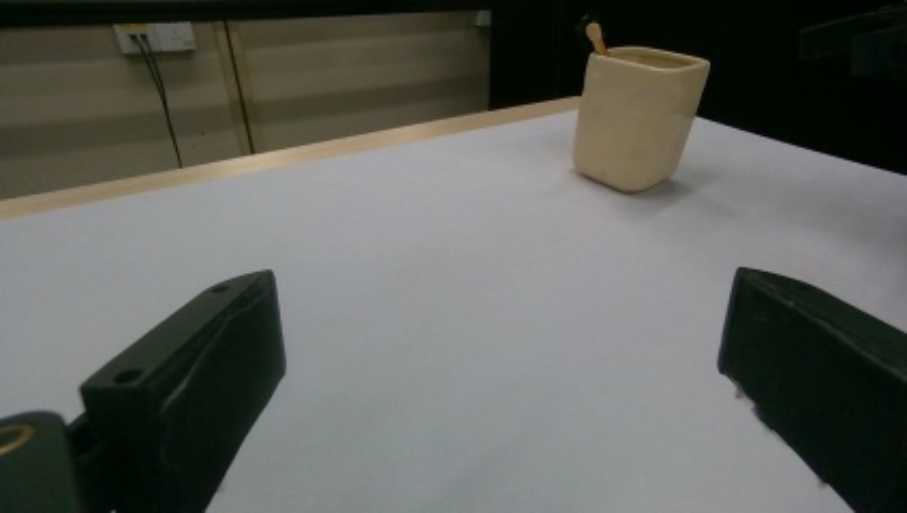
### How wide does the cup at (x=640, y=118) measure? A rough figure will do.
4 in

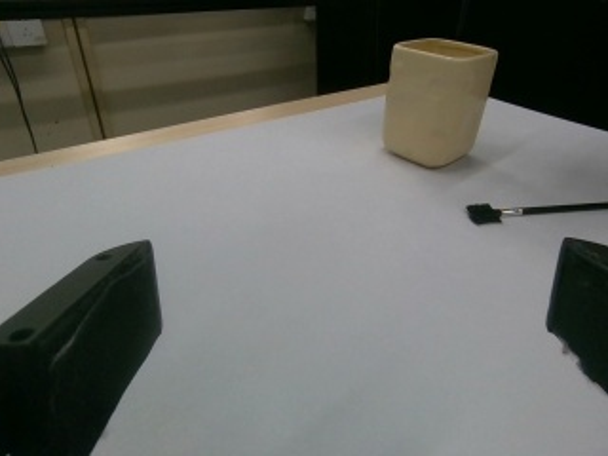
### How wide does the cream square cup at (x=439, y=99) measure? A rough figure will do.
4 in

